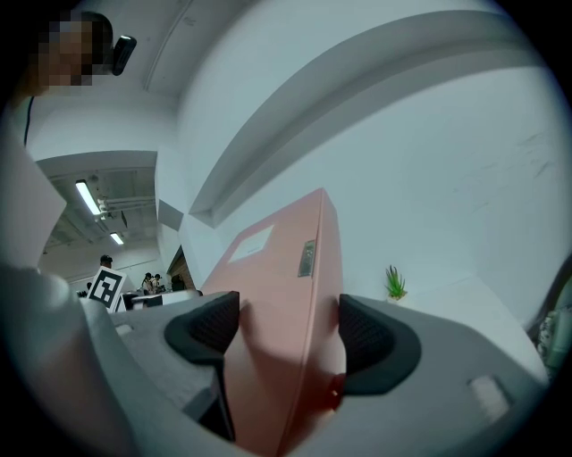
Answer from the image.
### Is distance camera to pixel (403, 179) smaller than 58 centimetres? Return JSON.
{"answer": true}

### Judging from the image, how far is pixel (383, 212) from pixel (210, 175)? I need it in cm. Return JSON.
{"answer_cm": 73.2}

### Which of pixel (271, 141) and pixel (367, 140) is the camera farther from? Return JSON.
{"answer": "pixel (271, 141)"}

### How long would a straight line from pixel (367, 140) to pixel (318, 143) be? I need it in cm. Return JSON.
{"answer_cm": 16.7}

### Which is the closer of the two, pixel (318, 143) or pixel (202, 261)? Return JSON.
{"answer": "pixel (318, 143)"}

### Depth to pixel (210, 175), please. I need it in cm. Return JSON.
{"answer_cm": 58.7}

